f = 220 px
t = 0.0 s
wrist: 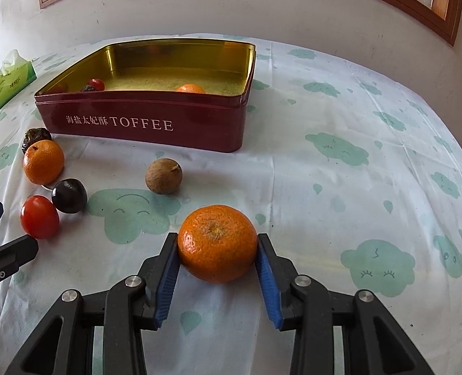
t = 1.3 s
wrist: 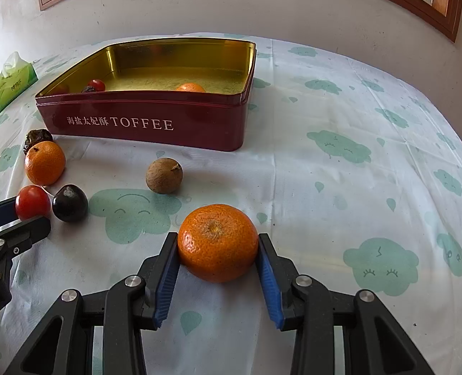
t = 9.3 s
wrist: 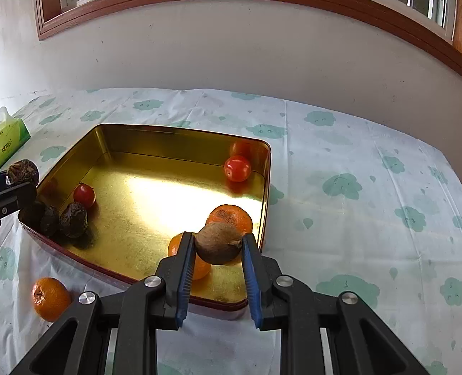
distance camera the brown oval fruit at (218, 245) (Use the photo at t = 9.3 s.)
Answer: Its depth is about 11.0 centimeters.
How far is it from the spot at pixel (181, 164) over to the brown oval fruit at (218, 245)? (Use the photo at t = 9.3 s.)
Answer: It's about 18.5 centimeters.
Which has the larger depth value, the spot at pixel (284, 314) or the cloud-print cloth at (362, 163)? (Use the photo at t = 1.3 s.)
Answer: The cloud-print cloth at (362, 163) is more distant.
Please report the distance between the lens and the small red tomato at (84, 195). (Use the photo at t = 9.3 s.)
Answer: 20.5 centimeters.
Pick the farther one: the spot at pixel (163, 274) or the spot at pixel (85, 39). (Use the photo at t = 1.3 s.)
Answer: The spot at pixel (85, 39) is further away.
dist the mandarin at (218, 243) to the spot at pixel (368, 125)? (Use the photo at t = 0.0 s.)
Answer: Around 25.9 centimeters.
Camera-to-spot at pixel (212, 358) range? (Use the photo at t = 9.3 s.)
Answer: I'd estimate 13.0 centimeters.
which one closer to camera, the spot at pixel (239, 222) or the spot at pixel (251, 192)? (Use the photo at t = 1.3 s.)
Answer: The spot at pixel (239, 222) is closest.
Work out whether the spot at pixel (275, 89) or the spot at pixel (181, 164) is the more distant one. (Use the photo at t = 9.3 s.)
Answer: The spot at pixel (275, 89) lies farther out.
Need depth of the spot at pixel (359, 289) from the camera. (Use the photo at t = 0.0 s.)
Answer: The camera is 11.5 centimeters from the spot at pixel (359, 289).
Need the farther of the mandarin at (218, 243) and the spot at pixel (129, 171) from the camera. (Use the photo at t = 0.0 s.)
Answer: Looks like the spot at pixel (129, 171).
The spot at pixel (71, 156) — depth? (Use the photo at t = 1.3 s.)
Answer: About 16.8 centimeters.
